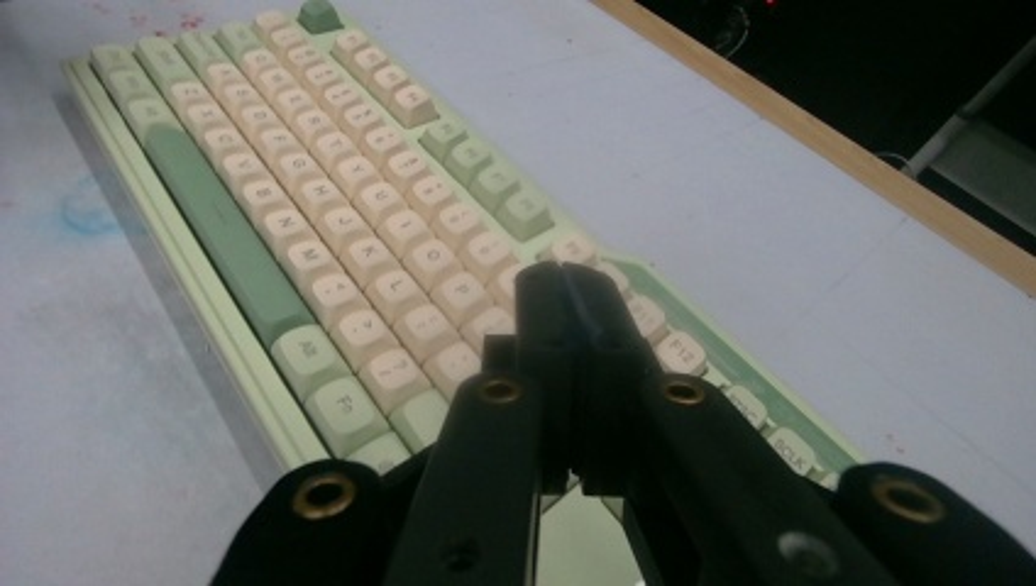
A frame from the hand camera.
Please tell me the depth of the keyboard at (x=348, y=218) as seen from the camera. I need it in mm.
206 millimetres

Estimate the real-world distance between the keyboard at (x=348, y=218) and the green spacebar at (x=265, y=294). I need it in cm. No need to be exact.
4 centimetres

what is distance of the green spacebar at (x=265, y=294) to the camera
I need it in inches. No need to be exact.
7 inches

